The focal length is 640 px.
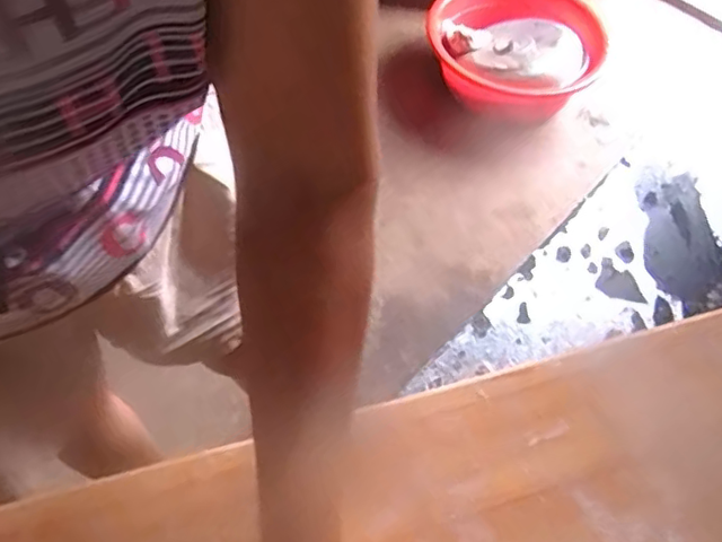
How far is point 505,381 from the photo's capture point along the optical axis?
44.1cm

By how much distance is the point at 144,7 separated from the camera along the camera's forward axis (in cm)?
21.4

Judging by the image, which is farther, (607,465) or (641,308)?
(641,308)

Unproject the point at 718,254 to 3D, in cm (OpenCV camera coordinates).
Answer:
(30.6, -1.4, 54.0)

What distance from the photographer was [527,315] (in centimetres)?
50.0

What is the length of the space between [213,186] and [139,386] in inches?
37.38

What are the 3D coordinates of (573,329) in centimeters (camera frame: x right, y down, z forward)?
(16.5, 4.5, 49.3)

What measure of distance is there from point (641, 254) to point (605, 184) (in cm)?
8.5

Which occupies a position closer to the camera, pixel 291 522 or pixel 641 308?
pixel 291 522

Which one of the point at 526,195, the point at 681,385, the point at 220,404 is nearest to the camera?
the point at 681,385

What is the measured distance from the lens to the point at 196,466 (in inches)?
15.66

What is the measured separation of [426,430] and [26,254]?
0.26m

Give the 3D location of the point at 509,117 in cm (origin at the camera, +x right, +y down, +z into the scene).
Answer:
(39.7, -40.7, 169.5)

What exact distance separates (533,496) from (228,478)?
7.49 inches

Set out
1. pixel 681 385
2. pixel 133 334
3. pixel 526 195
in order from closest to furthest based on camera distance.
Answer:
1. pixel 681 385
2. pixel 133 334
3. pixel 526 195

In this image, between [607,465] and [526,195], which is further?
[526,195]

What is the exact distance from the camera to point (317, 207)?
1.003ft

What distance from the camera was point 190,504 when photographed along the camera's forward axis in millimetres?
386

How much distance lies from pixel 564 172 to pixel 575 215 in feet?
3.77

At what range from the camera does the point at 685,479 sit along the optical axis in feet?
1.34

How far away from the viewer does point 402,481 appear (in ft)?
1.33

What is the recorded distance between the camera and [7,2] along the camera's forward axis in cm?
18.7

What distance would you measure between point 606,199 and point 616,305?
11.8 centimetres
